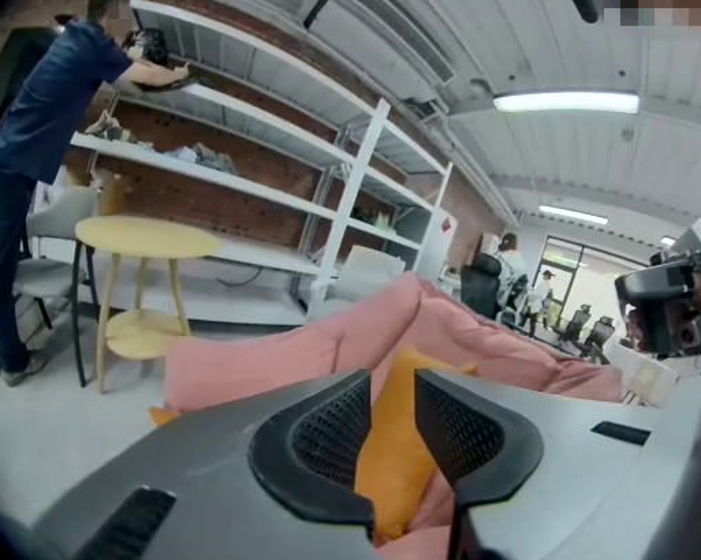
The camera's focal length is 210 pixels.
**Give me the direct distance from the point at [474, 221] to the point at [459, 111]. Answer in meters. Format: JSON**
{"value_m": 2.43}

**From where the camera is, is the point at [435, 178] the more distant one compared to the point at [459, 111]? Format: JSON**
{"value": true}

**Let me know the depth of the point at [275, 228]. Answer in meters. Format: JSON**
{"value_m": 1.91}

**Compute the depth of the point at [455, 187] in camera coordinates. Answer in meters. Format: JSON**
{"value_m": 2.99}

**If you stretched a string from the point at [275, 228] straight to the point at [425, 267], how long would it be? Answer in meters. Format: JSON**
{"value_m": 1.66}

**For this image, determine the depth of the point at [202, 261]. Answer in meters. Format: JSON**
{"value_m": 1.67}

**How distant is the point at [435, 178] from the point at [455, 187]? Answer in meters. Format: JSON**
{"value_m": 0.59}

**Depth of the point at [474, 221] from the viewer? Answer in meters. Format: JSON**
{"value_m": 3.61}

